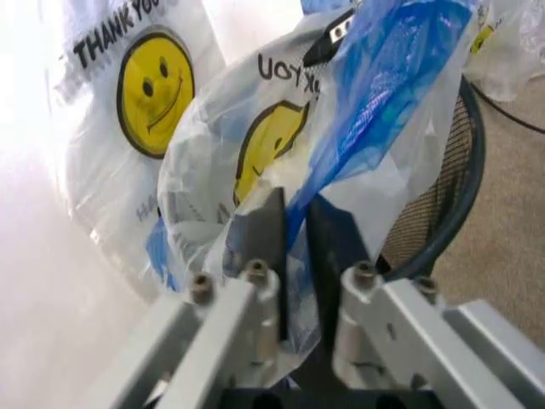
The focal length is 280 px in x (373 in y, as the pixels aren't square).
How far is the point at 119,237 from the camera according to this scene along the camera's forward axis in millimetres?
343

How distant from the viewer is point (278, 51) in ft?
0.904

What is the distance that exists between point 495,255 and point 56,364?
2.125ft

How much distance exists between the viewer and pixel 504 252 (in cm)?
46.4

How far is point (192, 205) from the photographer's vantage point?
0.740 feet

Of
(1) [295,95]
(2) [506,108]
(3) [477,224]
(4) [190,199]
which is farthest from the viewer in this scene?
(2) [506,108]

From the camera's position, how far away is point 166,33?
39.7 cm

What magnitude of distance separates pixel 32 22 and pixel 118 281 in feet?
0.773

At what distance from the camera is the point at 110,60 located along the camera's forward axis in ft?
1.054

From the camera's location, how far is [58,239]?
1.016 ft

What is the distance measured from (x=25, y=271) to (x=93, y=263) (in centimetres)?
6.4

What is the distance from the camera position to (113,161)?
33.1 centimetres

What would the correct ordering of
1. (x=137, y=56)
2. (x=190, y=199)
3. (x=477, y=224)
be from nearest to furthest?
(x=190, y=199)
(x=137, y=56)
(x=477, y=224)

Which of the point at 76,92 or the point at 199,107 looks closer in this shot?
the point at 199,107

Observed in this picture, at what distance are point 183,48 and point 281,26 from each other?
317 millimetres

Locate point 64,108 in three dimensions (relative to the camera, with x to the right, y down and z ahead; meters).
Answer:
(-0.227, -0.082, 0.299)

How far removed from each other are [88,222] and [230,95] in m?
0.212

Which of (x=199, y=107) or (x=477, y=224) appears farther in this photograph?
(x=477, y=224)

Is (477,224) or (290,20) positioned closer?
(477,224)

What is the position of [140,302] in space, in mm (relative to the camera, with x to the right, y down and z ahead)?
(-184, 99, 386)

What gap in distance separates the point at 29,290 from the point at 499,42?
3.178ft

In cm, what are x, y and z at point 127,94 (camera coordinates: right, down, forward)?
(-17.7, -10.5, 33.7)

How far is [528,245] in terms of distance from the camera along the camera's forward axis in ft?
1.492
